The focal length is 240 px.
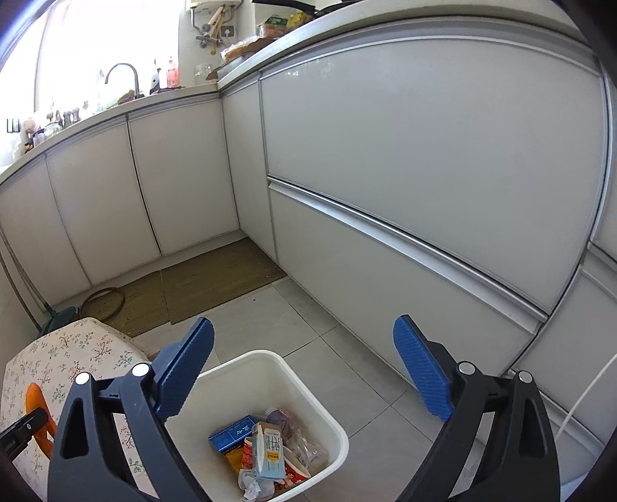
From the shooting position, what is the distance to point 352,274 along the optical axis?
1.646 ft

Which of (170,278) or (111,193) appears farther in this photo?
(170,278)

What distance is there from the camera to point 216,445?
1.124 ft

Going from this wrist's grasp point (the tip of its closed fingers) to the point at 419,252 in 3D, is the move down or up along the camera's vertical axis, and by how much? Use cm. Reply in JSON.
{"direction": "up", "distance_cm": 4.2}

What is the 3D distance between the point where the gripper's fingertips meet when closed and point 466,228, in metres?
0.254

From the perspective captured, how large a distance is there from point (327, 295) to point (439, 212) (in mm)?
398

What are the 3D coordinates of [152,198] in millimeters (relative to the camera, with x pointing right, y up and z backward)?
(-623, 236, -819)

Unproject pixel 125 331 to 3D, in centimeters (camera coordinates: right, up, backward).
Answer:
(-67.7, -28.7, -67.9)

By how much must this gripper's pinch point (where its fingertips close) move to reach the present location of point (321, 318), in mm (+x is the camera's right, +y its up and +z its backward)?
(55, -165, -619)

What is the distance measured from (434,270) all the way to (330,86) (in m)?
0.361

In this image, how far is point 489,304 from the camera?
244mm

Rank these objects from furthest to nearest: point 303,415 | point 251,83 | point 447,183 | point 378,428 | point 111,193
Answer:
1. point 111,193
2. point 251,83
3. point 378,428
4. point 303,415
5. point 447,183

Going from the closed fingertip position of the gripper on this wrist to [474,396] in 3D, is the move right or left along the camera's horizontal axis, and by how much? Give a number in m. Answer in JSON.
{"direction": "right", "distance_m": 0.052}

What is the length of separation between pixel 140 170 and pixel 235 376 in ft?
2.808

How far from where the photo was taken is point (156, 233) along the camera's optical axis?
2.928ft

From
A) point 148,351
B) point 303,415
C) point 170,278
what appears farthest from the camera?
point 170,278

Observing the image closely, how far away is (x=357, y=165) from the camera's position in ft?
1.248

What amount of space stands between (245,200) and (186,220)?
0.946 ft

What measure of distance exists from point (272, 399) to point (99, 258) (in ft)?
3.086

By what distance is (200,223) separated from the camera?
1001 millimetres

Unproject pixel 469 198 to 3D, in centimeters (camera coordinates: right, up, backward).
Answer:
(20.5, 7.1, -23.8)

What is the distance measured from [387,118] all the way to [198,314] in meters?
0.807

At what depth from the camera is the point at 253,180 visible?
774 millimetres

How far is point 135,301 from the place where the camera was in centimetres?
81.8

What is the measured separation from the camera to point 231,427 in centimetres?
38.1

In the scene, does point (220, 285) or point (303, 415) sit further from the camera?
point (220, 285)
